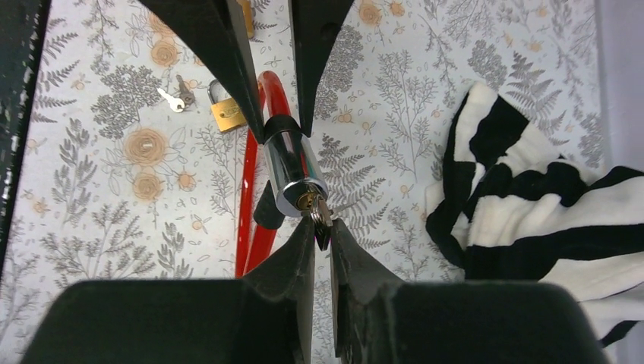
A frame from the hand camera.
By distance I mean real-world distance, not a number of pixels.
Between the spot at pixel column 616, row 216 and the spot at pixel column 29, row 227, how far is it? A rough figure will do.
565 mm

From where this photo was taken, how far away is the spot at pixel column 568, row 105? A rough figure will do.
457 mm

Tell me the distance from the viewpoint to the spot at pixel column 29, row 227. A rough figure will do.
312 mm

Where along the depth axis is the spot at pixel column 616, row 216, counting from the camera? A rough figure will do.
314 mm

